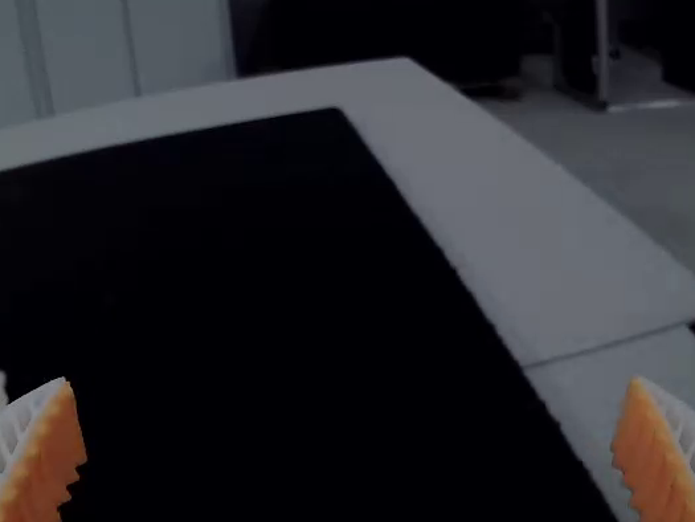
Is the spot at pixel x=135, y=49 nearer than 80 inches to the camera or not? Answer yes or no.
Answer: no
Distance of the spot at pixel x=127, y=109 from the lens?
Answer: 40.3 inches
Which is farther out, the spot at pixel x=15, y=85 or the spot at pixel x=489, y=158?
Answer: the spot at pixel x=15, y=85
